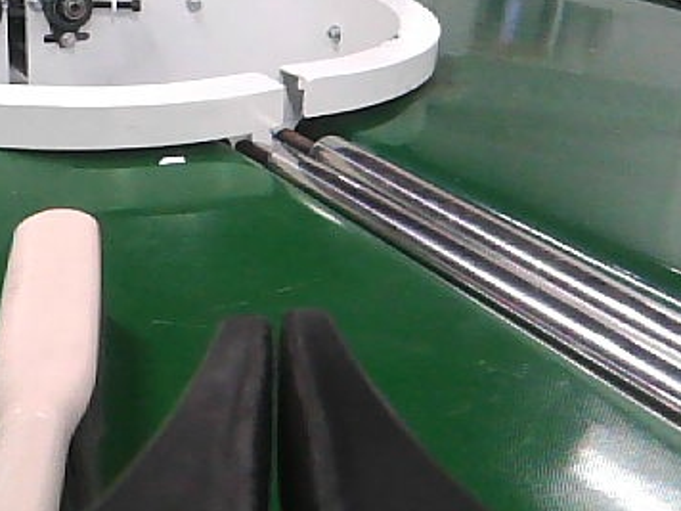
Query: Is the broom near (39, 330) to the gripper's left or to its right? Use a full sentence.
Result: From the hand's current position, the broom near (39, 330) is to the left.
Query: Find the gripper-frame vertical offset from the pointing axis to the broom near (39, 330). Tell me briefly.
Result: It's 11.9 centimeters down in the gripper's frame.
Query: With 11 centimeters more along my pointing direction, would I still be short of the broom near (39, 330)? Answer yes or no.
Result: yes
